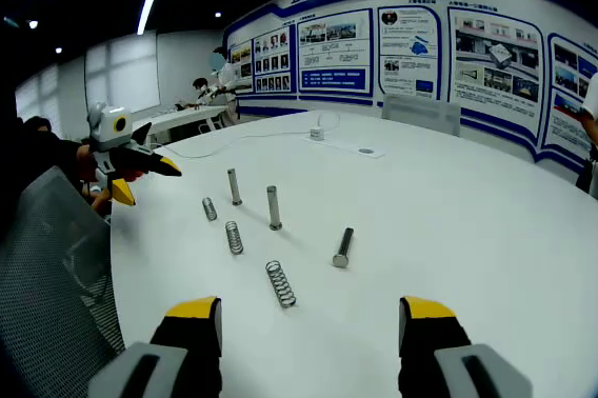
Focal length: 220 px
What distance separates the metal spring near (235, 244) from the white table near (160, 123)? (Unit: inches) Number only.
84.8
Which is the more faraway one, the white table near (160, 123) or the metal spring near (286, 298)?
white table
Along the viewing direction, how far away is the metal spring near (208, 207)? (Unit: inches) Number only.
12.4
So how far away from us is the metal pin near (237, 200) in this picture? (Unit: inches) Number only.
13.3
